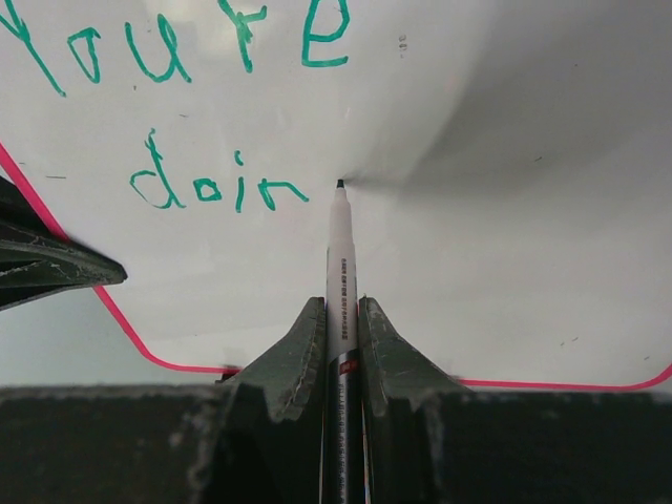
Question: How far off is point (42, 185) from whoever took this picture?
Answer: About 20.3 centimeters

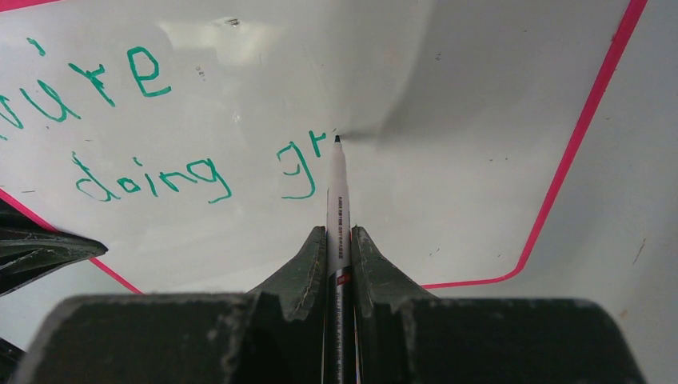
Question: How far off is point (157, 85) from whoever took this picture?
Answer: About 16.1 centimeters

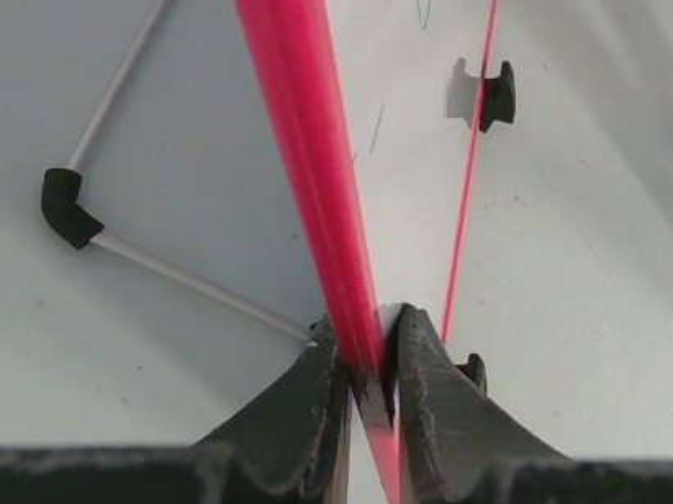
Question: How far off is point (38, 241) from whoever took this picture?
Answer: About 21.7 centimeters

